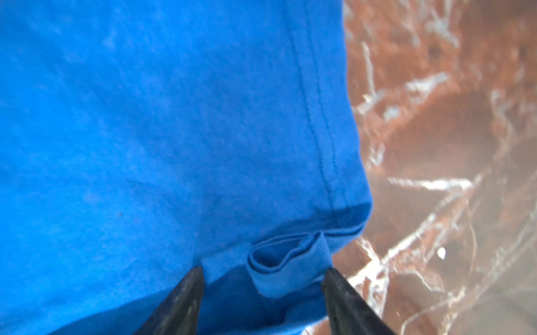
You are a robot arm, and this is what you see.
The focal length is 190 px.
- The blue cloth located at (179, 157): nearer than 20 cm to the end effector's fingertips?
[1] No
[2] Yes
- [2] Yes
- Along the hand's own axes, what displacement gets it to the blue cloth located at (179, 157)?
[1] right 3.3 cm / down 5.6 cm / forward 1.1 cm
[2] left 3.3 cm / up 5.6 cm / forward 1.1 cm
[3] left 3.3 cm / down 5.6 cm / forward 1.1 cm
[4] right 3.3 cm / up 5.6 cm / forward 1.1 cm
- [2] left 3.3 cm / up 5.6 cm / forward 1.1 cm
